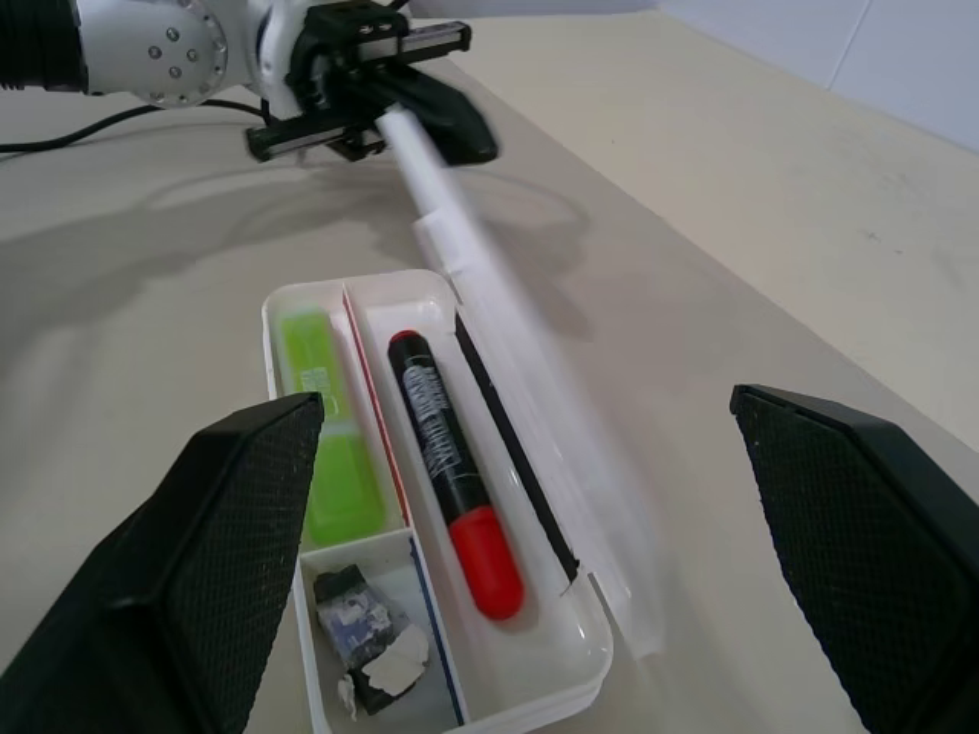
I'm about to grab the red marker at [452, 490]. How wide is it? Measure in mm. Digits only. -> 18
